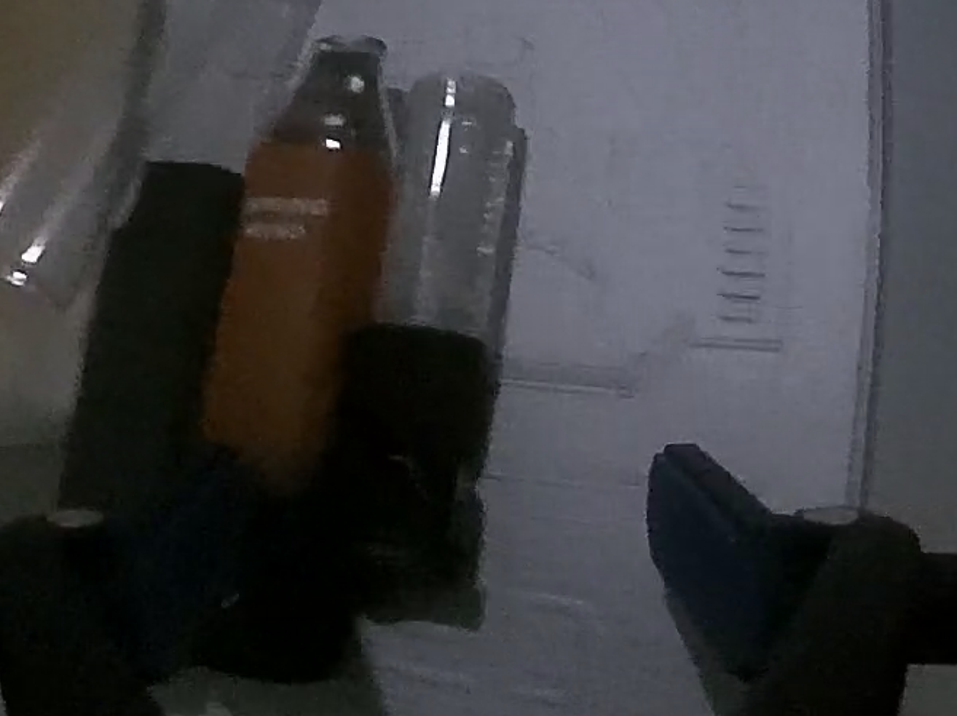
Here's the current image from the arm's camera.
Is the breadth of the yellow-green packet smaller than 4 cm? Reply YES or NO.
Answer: Not in view
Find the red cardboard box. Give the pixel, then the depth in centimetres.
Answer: Not in the image
